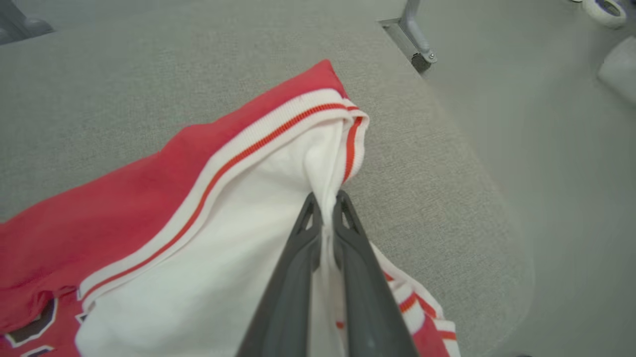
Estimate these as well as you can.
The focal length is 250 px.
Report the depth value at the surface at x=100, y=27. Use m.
0.26 m
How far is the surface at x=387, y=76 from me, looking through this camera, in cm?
26 cm
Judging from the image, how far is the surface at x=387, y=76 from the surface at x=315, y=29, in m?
0.10 m
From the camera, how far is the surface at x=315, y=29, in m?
0.29 m
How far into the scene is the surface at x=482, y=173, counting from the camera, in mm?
225 mm
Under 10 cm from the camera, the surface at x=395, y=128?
no
